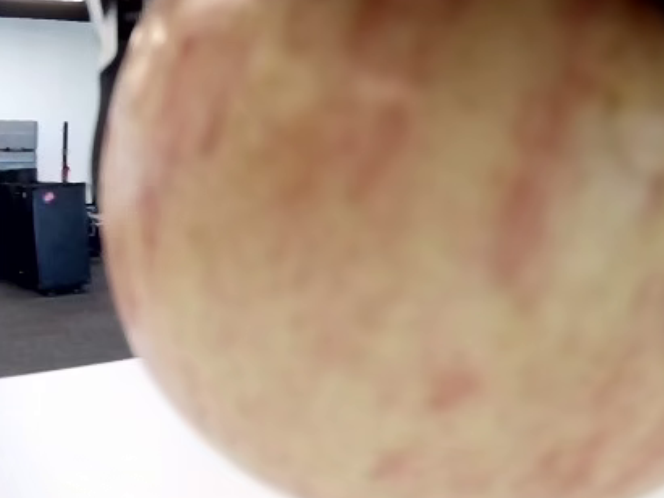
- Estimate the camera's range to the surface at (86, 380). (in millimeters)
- Somewhere near 551 mm.
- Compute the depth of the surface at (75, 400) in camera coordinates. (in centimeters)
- Roughly 50.0 cm.
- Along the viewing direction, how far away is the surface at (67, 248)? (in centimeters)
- The camera is 411.2 cm from the surface at (67, 248).
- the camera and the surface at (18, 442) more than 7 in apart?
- Yes
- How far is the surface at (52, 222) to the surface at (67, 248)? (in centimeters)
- 19.6 cm or so.
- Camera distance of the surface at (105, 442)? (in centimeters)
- The surface at (105, 442) sits about 42.3 cm away.
